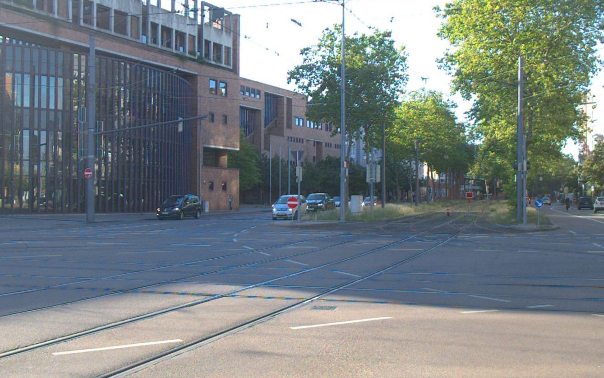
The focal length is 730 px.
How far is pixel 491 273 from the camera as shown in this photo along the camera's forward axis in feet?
51.0

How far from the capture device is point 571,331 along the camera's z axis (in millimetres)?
8819

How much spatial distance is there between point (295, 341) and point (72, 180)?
4835 cm

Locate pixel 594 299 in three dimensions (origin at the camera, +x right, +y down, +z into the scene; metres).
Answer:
(4.57, 1.64, 11.61)

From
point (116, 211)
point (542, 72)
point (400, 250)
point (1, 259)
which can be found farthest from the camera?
point (116, 211)

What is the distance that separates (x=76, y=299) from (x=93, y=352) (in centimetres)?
420

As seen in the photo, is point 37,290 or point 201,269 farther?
point 201,269

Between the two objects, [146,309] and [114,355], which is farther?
[146,309]

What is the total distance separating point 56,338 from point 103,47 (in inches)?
2147

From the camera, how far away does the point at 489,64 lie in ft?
156

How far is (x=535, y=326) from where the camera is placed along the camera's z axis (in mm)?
9099

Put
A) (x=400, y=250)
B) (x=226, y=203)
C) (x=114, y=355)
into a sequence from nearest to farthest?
(x=114, y=355), (x=400, y=250), (x=226, y=203)

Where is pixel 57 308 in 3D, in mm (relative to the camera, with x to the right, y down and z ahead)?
(-3629, 1689, 10696)

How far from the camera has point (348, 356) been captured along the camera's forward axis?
7342 mm

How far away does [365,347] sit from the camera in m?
7.79

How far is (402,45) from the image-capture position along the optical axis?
220 ft

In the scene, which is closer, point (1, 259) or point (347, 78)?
point (1, 259)

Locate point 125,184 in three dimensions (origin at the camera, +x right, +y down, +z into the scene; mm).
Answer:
(-13990, -380, 57174)

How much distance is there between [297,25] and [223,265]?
5753 mm

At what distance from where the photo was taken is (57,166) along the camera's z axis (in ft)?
173

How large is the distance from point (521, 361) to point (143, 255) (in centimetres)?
1439

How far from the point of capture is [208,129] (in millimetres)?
72687

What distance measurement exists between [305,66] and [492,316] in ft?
148
